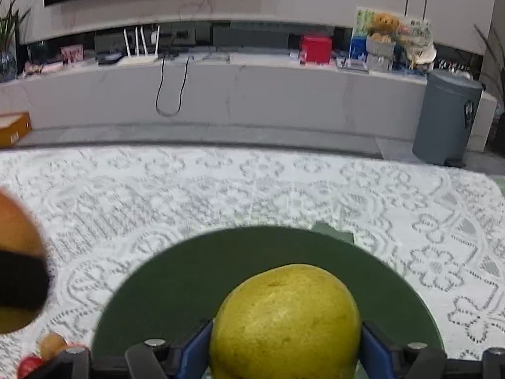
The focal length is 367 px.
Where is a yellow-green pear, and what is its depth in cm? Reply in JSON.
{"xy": [284, 338], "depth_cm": 11.2}
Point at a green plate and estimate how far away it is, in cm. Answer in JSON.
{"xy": [176, 283], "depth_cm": 24.7}
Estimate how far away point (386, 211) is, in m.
0.436
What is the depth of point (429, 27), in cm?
151.7
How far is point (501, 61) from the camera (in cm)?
153.4
